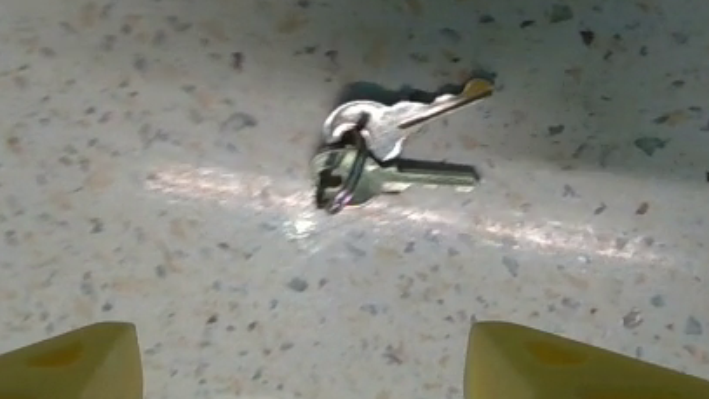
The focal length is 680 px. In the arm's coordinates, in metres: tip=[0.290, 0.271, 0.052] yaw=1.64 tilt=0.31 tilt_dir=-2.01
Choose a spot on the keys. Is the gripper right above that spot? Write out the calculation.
Keys: at (380, 150)
Where the gripper would land: (358, 219)
Gap right in the image ≈ 0.004 m
Gap up in the image ≈ 0.015 m
Image right, in the arm's axes = (cos(yaw), sin(yaw)) = (cos(1.64), sin(1.64)) = (-0.069, 0.998)
Image up, in the arm's axes = (-sin(yaw), cos(yaw)) = (-0.998, -0.069)
Move = gap right * image right + gap up * image up = 0.004 * (-0.069, 0.998) + 0.015 * (-0.998, -0.069) = (-0.015, 0.003) m
Goal = tip + move = (0.290, 0.271) + (-0.015, 0.003) = (0.275, 0.274) m
Distance to move = sqrt((-0.015)^2 + 0.003^2) = 0.015 m
Lined up (within 0.02 m)? 0.015 < 0.02, so yes
